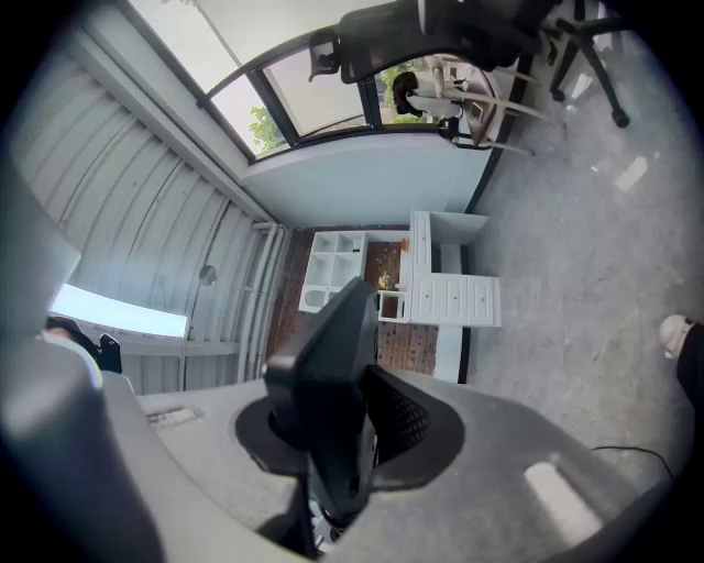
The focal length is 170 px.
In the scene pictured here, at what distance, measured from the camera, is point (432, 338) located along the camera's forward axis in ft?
5.509

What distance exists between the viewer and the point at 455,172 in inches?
46.22

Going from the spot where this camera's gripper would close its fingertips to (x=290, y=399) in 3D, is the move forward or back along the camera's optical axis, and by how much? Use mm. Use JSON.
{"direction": "back", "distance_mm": 60}

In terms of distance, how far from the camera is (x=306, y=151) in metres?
1.364

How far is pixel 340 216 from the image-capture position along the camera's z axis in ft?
7.134

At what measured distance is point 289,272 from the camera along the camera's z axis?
2.386 m

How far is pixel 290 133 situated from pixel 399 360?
104.05 inches

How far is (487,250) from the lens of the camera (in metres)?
1.280

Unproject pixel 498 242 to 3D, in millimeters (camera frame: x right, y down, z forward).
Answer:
(1212, -339, 1086)

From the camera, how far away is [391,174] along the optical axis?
1.382m

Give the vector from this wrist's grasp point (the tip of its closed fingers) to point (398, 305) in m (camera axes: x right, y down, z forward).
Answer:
(0.526, 0.192, 1.697)

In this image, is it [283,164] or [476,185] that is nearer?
[476,185]

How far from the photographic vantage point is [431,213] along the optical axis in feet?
4.518

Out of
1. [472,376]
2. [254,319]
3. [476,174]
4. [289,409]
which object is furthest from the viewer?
[254,319]

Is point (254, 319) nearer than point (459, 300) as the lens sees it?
No

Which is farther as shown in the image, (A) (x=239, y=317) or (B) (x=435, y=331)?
(A) (x=239, y=317)

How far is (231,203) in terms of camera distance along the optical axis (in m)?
1.800

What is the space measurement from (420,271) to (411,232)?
0.365 m

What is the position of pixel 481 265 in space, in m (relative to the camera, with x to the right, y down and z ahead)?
(1.296, -0.179, 1.415)

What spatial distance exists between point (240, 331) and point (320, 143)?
2566mm

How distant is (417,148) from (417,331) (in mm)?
1774

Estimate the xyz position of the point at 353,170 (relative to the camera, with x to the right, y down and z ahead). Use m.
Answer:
(0.012, -1.081, 1.412)

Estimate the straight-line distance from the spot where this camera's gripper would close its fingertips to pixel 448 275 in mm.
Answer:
1333

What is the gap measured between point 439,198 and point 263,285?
2.381m

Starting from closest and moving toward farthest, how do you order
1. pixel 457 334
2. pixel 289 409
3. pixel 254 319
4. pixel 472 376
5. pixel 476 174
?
pixel 289 409
pixel 476 174
pixel 472 376
pixel 457 334
pixel 254 319

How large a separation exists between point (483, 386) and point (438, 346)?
2.028 ft

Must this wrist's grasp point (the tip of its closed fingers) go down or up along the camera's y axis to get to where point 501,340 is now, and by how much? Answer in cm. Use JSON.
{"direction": "down", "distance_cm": 38.2}
